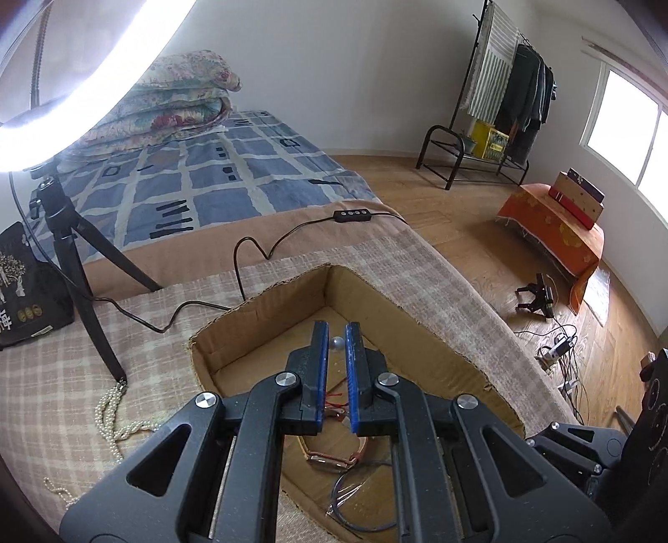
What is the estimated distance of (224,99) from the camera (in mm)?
692

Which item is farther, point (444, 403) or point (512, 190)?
point (512, 190)

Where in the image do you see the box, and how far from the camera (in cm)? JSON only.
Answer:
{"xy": [376, 309], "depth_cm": 24.7}

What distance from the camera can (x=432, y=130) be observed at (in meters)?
1.490

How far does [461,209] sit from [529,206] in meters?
0.431

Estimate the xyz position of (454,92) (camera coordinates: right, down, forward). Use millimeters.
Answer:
(991, -1413, 1615)

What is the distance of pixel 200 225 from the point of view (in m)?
0.384

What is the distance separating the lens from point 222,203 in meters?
0.444

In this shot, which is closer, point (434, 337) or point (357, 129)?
point (434, 337)

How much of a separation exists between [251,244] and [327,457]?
0.934ft

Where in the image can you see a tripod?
[79,267]

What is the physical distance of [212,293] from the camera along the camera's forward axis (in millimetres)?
275

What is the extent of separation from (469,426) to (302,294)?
0.212m

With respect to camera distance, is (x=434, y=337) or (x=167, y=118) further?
(x=167, y=118)

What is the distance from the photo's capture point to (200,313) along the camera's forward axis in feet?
0.831

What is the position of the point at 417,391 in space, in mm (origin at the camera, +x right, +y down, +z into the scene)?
(26, 40, 70)

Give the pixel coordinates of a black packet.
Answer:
(25,288)

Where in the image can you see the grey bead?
(336,343)

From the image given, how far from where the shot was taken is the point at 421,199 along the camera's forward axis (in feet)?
4.430

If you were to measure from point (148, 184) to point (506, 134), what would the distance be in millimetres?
2409

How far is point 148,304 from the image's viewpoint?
0.243 metres
